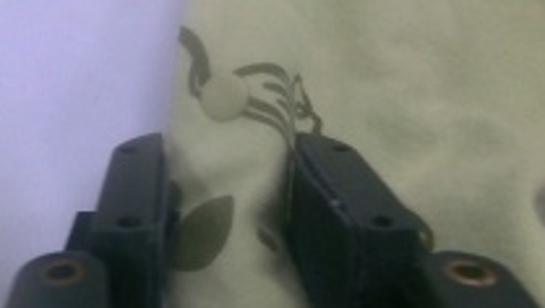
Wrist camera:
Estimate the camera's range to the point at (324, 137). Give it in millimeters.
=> 96mm
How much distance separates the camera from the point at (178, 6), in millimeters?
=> 139mm
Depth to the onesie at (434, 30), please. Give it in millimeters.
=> 121mm
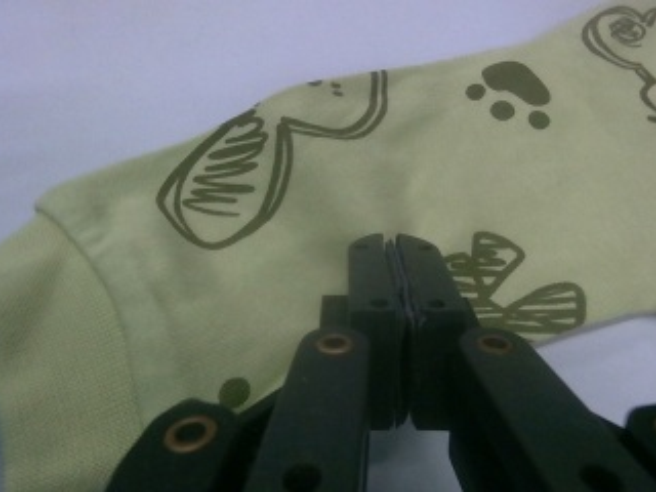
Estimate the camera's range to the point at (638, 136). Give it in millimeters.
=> 135mm
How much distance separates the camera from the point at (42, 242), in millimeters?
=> 94mm
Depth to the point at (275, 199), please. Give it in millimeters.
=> 114mm
